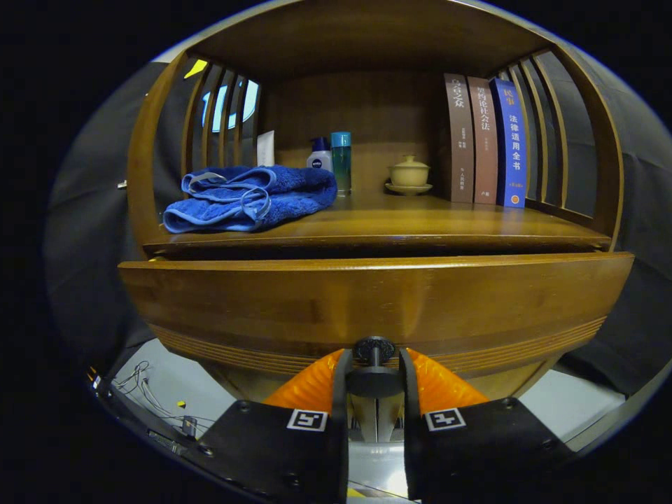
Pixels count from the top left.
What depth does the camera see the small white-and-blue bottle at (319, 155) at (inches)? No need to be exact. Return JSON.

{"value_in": 16}

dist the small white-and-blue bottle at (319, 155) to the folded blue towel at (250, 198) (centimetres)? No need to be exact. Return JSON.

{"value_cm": 25}

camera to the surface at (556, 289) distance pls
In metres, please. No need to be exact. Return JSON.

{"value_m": 0.10}

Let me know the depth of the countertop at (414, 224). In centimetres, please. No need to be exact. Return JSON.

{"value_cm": 18}

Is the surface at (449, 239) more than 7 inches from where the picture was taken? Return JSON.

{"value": false}

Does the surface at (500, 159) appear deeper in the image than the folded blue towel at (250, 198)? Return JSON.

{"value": true}

